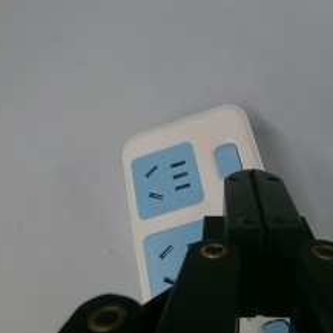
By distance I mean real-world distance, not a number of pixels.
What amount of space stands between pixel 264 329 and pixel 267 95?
0.13m

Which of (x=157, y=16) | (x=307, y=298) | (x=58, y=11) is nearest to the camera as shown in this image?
(x=307, y=298)

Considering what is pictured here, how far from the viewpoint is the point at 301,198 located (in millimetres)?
171

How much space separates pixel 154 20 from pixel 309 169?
0.16m

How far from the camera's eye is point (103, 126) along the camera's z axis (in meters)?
0.23

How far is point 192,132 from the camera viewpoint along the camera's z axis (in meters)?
0.17

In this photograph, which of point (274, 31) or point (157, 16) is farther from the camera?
point (157, 16)

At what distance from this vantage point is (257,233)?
0.236 ft

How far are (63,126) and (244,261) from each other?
0.20 meters

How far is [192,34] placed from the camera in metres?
0.23

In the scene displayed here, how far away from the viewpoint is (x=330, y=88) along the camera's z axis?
18.5 cm

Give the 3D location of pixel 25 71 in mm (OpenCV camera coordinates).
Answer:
(-109, -75, 281)

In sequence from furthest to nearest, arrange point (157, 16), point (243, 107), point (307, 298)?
point (157, 16), point (243, 107), point (307, 298)

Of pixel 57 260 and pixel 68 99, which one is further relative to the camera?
pixel 68 99

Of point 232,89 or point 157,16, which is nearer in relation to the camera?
point 232,89

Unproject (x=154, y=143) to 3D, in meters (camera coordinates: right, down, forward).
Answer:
(-0.006, -0.012, 0.181)

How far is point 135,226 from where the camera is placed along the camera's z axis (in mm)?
168

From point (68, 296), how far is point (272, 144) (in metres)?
0.15

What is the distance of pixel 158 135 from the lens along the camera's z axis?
0.596ft

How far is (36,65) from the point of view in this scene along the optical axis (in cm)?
27.9

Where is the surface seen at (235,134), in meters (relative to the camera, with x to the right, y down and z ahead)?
(0.035, -0.016, 0.166)

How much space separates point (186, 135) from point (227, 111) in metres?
0.03

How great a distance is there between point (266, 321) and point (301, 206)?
0.07 metres
